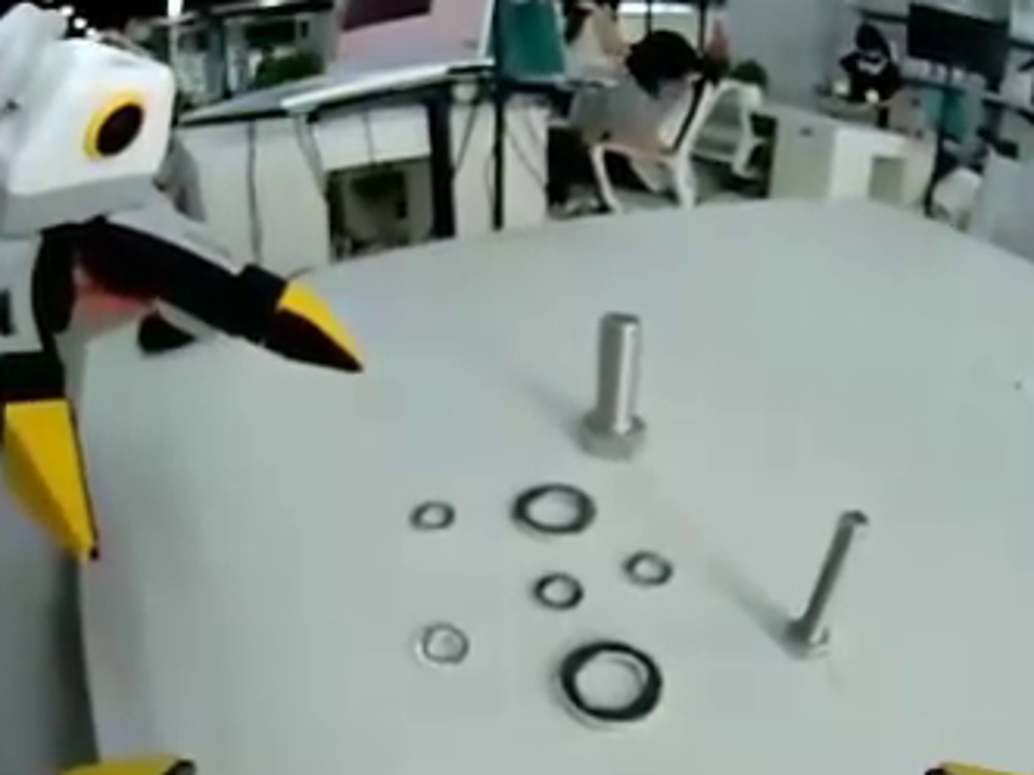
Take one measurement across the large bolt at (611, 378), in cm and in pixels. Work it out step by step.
Real size ≈ 6.8 cm
Opposite edges: (611, 315), (611, 459)
Size in pixels = 459 − 315 = 144 px
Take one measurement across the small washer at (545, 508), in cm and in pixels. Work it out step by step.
Real size ≈ 3.5 cm
Opposite edges: (515, 508), (596, 508)
Size in pixels = 596 − 515 = 81 px
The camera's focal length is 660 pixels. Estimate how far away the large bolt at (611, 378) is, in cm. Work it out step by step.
Distance from the camera = focal length × real size / size in pixels = 660 × 6.8 / 144 = 31.2 cm
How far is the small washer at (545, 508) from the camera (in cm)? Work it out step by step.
Distance from the camera = focal length × real size / size in pixels = 660 × 3.5 / 81 = 28.5 cm
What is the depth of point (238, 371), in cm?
39.2
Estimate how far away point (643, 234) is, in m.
0.647
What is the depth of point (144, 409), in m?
0.357
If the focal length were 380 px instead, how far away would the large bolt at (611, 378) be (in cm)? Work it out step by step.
Distance from the camera = focal length × real size / size in pixels = 380 × 6.8 / 144 = 17.9 cm
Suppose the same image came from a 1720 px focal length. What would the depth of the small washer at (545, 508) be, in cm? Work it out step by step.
Distance from the camera = focal length × real size / size in pixels = 1720 × 3.5 / 81 = 74.3 cm
